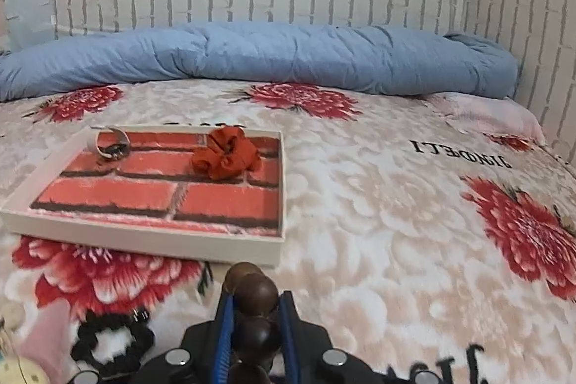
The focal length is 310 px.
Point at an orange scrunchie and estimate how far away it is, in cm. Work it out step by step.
Pixel: (229, 153)
Opposite edges: (192, 164), (253, 143)
Size in the image = √((253 − 192)² + (164 − 143)²) = 65 px
Real size ≈ 8.7 cm
Depth = focal length × real size ÷ size in the image = 310 × 8.7 ÷ 65 = 41.5 cm
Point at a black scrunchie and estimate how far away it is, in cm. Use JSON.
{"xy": [128, 362], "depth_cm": 18.6}
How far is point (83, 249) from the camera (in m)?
0.29
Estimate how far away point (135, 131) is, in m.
0.45
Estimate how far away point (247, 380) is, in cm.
10.5
